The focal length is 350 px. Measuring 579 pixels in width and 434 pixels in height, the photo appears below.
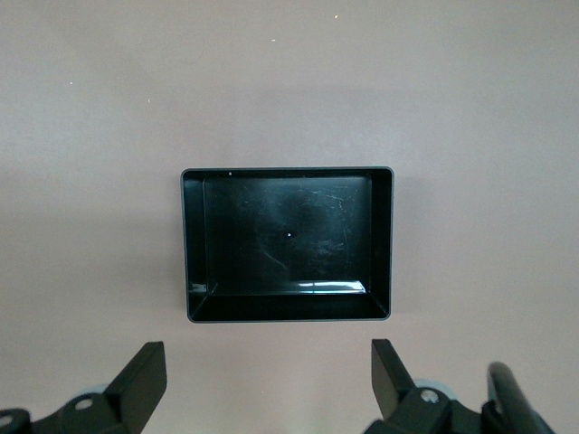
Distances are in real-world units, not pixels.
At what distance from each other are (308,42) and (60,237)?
0.567 m

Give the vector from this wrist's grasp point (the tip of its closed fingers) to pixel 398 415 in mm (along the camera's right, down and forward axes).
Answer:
(41, -5, -67)

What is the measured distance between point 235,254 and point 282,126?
0.806 ft

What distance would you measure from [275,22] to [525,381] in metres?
0.812

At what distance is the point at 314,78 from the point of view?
605mm

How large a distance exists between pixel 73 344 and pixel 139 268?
0.668ft

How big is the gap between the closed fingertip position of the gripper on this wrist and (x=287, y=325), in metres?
0.517

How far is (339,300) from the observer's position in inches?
24.39

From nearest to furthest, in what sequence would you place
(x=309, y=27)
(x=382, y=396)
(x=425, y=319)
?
(x=382, y=396), (x=309, y=27), (x=425, y=319)

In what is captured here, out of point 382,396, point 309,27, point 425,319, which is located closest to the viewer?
point 382,396

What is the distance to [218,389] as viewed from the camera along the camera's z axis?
2.218 feet

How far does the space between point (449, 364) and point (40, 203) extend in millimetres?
821

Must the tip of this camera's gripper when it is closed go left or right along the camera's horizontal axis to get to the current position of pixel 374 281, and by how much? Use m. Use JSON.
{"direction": "right", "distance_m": 0.159}

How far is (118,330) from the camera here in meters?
0.662

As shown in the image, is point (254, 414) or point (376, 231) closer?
point (376, 231)

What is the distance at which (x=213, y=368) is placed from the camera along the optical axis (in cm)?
67.1

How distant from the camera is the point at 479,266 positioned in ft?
2.113

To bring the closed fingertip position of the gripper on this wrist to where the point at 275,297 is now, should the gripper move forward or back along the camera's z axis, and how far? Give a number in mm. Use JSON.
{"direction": "forward", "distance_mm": 473}

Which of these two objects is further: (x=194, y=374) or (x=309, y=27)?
(x=194, y=374)

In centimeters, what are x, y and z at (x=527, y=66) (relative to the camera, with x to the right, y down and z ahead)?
(40.9, -26.4, 60.1)

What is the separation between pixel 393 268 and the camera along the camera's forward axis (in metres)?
0.647

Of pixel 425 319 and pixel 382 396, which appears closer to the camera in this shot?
pixel 382 396

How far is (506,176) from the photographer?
62.4cm

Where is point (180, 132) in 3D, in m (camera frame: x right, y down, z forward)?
(-0.197, -0.152, 0.618)

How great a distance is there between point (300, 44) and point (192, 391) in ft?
2.208

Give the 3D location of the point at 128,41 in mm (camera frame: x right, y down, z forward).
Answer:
(-283, -307, 599)

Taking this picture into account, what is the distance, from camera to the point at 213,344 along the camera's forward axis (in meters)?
0.666
